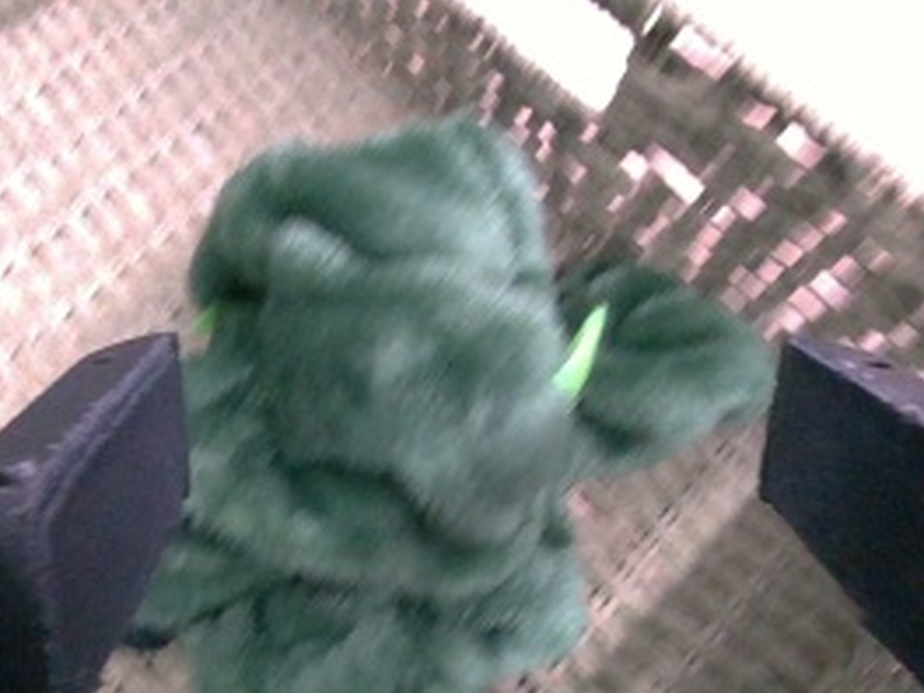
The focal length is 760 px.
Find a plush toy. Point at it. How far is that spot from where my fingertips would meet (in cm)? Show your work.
Where the fingertips would meet: pixel (478, 372), depth ≈ 11.2 cm
Plush toy: pixel (407, 411), depth ≈ 16.2 cm
Forward = object depth − fingertip depth = 16.2 − 11.2 = 5.0 cm
Right of the fingertips ≈ -1.0 cm
Down from the fingertips ≈ 1.1 cm
Total distance = √(forward² + right² + down²) = √(5.0² + (-1.0)² + 1.1²) = 5.2 cm
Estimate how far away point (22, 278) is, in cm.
25.2
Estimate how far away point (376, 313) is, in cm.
16.4
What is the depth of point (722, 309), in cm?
21.3
